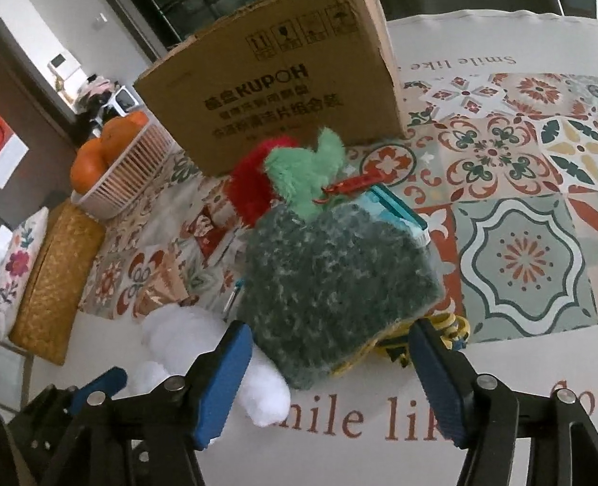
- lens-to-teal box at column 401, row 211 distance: 6.7 inches.
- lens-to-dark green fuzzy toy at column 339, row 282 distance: 5.0 inches.
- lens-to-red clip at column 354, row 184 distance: 9.0 inches.
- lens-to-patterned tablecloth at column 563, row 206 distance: 5.6 inches.
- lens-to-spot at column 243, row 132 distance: 10.7 inches.
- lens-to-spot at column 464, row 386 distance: 2.5 inches.
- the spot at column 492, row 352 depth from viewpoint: 5.0 inches.
